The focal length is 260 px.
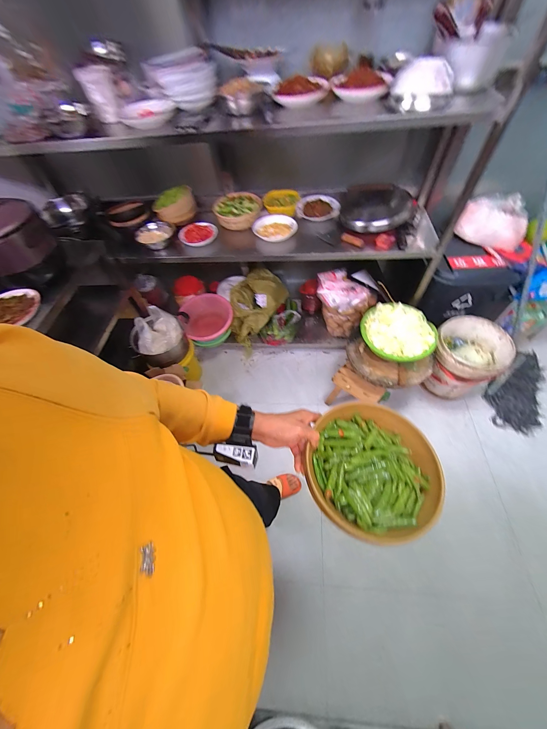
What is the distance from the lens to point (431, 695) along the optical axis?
2.932 ft

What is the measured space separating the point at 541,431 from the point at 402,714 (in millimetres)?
1340

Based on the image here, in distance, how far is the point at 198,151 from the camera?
87.6 cm

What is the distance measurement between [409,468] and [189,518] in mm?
391

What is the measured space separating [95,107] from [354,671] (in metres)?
2.16

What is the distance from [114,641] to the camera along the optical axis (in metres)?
0.15

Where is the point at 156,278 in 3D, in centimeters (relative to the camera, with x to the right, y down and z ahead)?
(-78.8, -57.8, 177.7)

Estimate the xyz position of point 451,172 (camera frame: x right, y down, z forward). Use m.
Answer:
(0.739, -0.799, 1.098)

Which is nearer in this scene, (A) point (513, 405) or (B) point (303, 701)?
(B) point (303, 701)

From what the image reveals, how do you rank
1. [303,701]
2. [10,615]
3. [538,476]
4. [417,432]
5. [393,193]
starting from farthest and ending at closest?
1. [538,476]
2. [393,193]
3. [303,701]
4. [417,432]
5. [10,615]

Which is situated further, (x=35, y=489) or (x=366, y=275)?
(x=366, y=275)

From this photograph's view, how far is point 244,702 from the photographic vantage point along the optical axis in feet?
0.74

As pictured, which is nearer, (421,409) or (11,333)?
(11,333)

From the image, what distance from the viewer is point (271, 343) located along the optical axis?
1.64m

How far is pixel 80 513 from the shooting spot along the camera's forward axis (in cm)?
15.7

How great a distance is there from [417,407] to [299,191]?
1.28 meters

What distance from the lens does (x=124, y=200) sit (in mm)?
1359

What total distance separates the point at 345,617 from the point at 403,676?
228mm

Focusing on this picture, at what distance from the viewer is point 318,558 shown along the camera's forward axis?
3.840ft

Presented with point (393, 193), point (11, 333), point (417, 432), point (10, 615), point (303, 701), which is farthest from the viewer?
point (393, 193)

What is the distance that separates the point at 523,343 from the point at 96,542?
2.07 meters

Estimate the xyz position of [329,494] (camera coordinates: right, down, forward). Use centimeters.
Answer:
(9.5, 22.1, 44.9)

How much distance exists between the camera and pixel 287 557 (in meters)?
1.20
